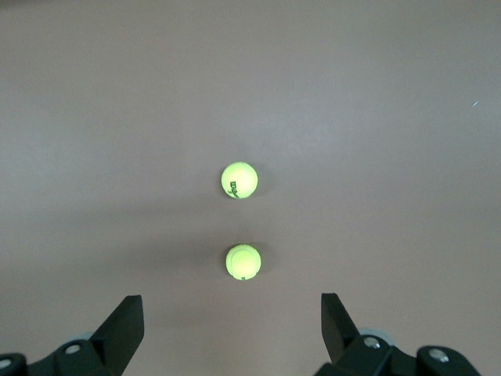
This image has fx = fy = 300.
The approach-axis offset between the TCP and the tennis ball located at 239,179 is 38.5cm.
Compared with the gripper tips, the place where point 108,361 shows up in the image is lower.
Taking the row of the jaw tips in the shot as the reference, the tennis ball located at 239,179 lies above it.
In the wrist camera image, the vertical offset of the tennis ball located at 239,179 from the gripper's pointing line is 3.2cm up.
